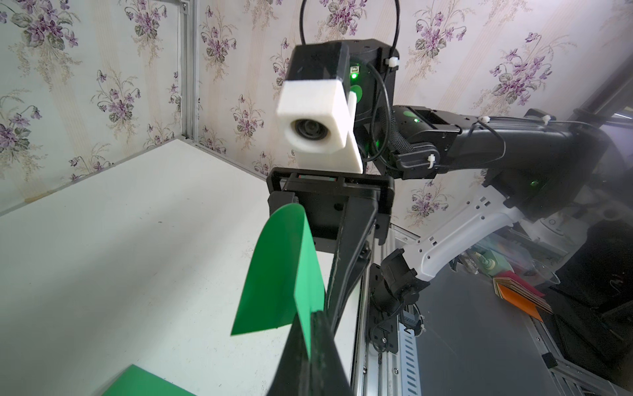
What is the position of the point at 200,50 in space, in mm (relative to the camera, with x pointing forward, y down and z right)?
(702, -428, -356)

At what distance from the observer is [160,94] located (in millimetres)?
680

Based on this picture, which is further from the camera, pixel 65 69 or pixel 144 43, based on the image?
pixel 144 43

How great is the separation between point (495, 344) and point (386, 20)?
81.2cm

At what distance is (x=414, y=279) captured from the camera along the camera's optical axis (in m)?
0.448

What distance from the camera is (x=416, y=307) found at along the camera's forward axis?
0.556m

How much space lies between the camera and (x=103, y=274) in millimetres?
394

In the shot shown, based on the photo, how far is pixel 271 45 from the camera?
2.103 ft

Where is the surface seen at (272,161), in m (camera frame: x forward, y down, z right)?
(0.819, -0.116, -0.149)

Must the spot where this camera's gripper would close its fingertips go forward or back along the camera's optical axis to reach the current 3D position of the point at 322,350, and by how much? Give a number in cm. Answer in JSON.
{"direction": "back", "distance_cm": 2.6}

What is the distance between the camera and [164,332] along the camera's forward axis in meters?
0.363

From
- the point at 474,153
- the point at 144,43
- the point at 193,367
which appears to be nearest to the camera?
the point at 474,153

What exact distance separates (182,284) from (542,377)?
0.857m

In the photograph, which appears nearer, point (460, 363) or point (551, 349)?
point (460, 363)

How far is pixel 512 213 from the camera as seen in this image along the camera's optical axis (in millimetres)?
352

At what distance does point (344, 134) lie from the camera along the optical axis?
0.359 ft

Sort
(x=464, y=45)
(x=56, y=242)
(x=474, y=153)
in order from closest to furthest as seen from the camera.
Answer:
(x=474, y=153) → (x=56, y=242) → (x=464, y=45)

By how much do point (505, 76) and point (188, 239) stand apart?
0.827m

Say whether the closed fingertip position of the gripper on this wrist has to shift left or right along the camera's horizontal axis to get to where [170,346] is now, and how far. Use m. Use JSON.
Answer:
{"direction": "left", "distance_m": 0.226}

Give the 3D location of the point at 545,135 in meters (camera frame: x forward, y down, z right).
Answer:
(0.273, -0.069, 0.288)

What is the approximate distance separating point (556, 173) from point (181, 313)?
24.00 inches

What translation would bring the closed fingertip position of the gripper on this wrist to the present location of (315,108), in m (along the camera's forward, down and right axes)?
(0.001, -0.086, 0.001)

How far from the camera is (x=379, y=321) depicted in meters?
0.490

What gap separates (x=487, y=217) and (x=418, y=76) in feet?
1.279

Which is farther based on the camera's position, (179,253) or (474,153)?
(179,253)

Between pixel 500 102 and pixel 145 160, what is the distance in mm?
965

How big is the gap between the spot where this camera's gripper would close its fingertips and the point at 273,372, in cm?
36.6
